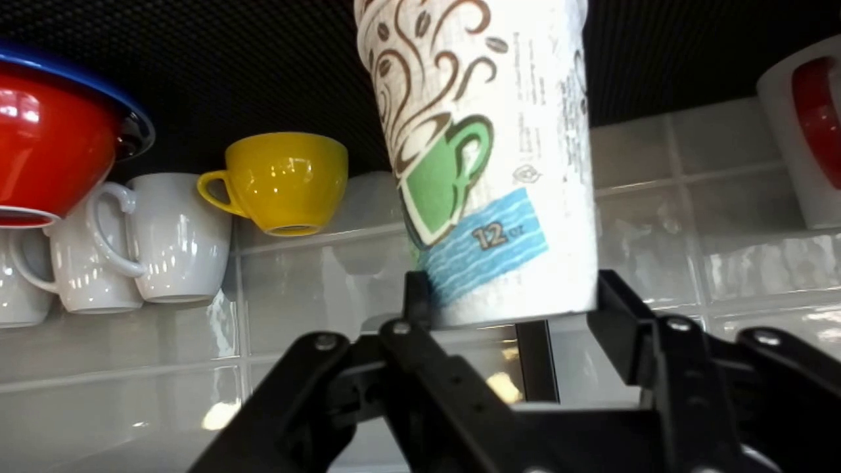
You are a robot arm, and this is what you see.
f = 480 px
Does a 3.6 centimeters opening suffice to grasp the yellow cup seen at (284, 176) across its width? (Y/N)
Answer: N
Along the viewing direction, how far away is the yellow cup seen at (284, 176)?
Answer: 34 centimeters
